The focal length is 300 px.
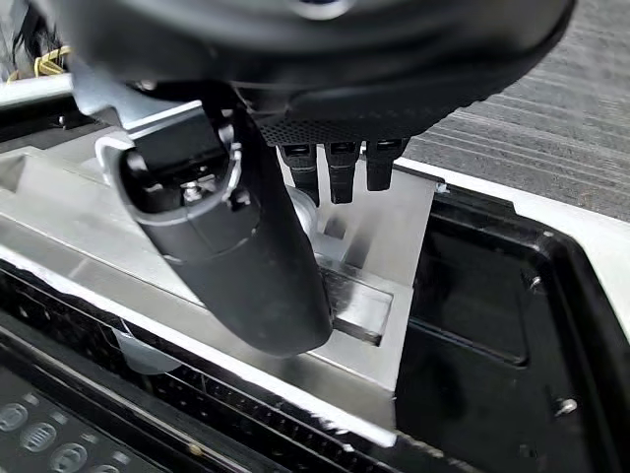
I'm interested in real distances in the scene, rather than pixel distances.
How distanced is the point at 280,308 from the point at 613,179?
76.2 centimetres

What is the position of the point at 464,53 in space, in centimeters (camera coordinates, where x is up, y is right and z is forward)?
(2.7, 2.1, 4.2)

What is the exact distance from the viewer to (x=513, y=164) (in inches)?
23.94

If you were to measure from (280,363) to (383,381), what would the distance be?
0.048 meters

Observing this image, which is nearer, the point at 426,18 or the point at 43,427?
the point at 426,18

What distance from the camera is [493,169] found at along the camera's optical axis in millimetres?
625

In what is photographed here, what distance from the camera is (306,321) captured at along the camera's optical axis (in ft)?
0.293

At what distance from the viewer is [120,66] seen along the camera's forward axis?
0.043 meters

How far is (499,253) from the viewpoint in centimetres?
37.8

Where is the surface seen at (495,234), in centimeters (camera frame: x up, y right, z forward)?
(1.5, 22.8, 37.3)

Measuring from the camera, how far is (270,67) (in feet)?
0.146

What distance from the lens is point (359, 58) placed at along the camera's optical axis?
43 millimetres

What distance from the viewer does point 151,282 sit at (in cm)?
15.8

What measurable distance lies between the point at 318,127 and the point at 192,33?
1.84 inches

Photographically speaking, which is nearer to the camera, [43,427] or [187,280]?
[187,280]

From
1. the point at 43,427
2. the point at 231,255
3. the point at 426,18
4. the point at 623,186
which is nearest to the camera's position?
the point at 426,18

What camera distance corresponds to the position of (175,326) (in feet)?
0.482

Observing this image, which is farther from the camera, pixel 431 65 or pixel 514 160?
pixel 514 160

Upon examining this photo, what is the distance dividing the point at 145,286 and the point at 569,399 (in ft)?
1.099

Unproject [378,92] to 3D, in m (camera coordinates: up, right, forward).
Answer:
(0.026, 0.011, 0.050)

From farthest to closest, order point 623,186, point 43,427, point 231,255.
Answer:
point 623,186 → point 43,427 → point 231,255

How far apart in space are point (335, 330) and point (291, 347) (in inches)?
2.11

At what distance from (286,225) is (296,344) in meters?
0.045
